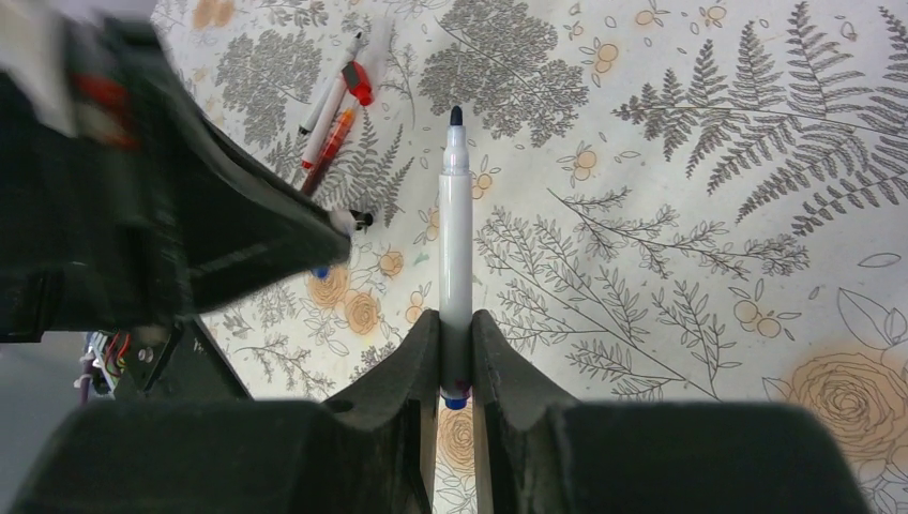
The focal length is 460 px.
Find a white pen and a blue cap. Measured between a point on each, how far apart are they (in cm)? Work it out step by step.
White pen: pixel (307, 125), depth: about 35.6 cm
Blue cap: pixel (455, 404), depth: about 13.1 cm
Offset across the image: about 18.5 cm
Depth offset = 35.6 - 13.1 = 22.5 cm
Straight-line distance = sqrt(offset across the image^2 + depth offset^2) = sqrt(18.5^2 + 22.5^2) = 29.1 cm
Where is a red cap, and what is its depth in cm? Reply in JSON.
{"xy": [354, 74], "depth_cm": 33.0}
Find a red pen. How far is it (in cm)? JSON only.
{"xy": [345, 122], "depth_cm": 33.6}
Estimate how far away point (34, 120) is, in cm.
12.5
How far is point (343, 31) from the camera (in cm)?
36.3
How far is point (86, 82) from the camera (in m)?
0.124
